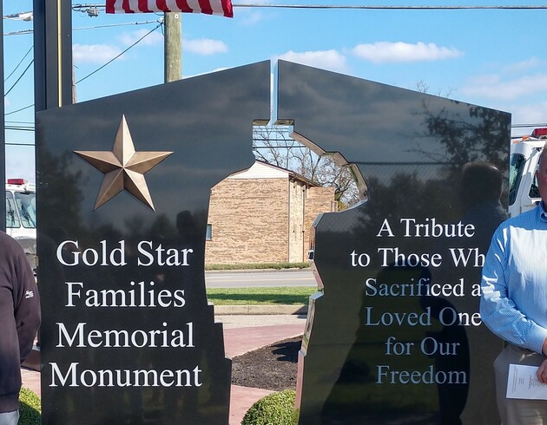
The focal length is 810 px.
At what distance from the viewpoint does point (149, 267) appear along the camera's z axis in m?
3.84

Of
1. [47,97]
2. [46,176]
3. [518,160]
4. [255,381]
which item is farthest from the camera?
[518,160]

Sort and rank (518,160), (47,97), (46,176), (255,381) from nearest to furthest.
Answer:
(46,176) < (47,97) < (255,381) < (518,160)

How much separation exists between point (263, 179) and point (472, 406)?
1459 inches

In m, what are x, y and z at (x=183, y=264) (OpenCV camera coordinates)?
(-0.43, 0.25, 3.85)

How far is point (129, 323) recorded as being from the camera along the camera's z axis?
381 centimetres

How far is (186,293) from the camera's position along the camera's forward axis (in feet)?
12.6

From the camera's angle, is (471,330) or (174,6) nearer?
(471,330)

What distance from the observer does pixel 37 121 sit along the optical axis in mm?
3757

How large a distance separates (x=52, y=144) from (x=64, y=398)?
1.21 meters

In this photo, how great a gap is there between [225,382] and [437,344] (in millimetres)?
1066

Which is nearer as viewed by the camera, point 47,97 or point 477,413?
point 477,413

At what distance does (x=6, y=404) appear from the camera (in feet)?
10.3

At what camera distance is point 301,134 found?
3.99m

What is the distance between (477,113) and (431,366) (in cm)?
126

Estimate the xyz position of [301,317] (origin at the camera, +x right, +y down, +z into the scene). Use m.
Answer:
(0.51, 1.93, 14.78)

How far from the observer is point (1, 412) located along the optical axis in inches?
123

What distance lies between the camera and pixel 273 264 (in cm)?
3936

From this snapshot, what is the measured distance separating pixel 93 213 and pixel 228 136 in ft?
2.45

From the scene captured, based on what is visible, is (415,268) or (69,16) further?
(69,16)

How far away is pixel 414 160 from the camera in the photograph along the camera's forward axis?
13.3 feet

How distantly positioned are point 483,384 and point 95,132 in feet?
7.44

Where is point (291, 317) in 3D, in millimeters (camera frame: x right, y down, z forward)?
(321, 1937, 14813)
